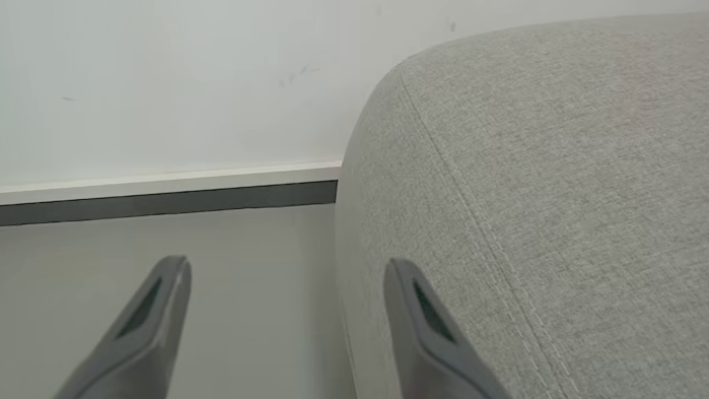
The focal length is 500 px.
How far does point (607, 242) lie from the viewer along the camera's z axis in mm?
206

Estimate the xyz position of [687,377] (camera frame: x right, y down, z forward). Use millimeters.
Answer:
(104, 56, 161)

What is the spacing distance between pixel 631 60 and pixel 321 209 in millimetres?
507

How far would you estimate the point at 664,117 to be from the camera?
0.256m

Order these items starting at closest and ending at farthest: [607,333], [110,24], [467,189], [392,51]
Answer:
[607,333], [467,189], [110,24], [392,51]

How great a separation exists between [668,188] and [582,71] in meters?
0.106

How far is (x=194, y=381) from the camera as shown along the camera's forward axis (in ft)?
1.688

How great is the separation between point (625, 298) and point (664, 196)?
5.5 centimetres

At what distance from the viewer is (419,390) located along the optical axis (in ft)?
0.276

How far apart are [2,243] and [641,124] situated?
30.61 inches

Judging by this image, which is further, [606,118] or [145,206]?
[145,206]

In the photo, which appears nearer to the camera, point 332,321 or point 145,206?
point 332,321

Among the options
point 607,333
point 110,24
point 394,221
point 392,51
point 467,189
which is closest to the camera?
point 607,333

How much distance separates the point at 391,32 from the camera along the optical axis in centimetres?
62.4

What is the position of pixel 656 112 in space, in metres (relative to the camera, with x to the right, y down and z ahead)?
(0.145, -0.042, 0.259)

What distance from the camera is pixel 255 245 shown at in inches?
27.19

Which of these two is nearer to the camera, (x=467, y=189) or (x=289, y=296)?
(x=467, y=189)

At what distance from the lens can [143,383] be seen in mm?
79

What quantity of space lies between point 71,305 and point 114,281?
0.196ft

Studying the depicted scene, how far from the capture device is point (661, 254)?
0.195 metres

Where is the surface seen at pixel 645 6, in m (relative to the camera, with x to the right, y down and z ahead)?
(0.351, -0.233, 0.655)

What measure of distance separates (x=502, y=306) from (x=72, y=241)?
66.6 cm

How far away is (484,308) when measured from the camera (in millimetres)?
212
